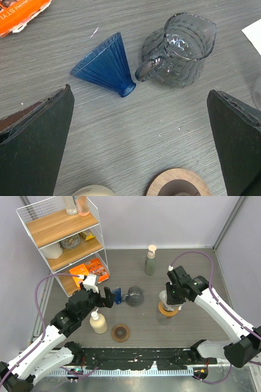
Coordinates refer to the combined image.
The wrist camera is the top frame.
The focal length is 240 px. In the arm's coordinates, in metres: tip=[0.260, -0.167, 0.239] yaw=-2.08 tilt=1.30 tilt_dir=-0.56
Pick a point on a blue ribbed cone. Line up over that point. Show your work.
Blue ribbed cone: pixel (106, 65)
Spot straight below the gripper: (112, 140)
Offset right in the picture ~ -0.019 m
Offset up in the picture ~ 0.094 m
Picture right, in the arm's axes = (cos(yaw), sin(yaw)) = (cos(-2.08), sin(-2.08)) = (-0.487, -0.873)
Picture up, in the arm's axes = (-sin(yaw), cos(yaw)) = (0.873, -0.487)
Move = offset right * picture right + offset up * picture up = -0.019 * (-0.487, -0.873) + 0.094 * (0.873, -0.487) = (0.091, -0.029) m
Goal = tip + move = (0.260, -0.167) + (0.091, -0.029) = (0.351, -0.196) m
Length of the move = sqrt(0.091**2 + (-0.029)**2) = 0.096 m
Lined up before the move (within 0.02 m)? 0.096 >= 0.02, so no
